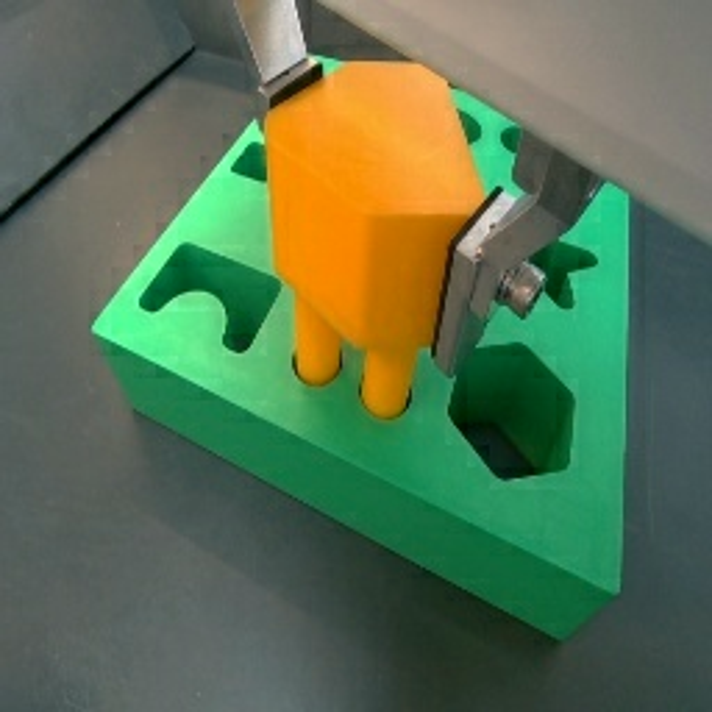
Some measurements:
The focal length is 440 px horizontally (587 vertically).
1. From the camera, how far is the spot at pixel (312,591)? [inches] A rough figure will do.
8 in
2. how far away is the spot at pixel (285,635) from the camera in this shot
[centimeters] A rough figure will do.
18 cm
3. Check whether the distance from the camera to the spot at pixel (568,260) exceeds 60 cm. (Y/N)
N
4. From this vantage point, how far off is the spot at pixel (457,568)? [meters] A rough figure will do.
0.18 m
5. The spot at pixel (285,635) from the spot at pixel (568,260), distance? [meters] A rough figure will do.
0.20 m
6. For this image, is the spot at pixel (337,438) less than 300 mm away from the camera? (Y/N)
Y
